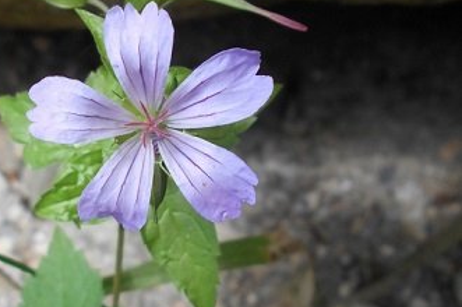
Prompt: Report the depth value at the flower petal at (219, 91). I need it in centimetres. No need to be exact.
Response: ~16 cm

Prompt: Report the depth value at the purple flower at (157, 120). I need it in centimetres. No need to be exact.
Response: ~16 cm

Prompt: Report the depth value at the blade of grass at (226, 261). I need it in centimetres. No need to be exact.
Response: ~20 cm

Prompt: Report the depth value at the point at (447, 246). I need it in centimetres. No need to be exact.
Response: ~23 cm

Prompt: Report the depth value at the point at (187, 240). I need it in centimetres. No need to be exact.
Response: ~16 cm

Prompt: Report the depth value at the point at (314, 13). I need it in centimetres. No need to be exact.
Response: ~25 cm

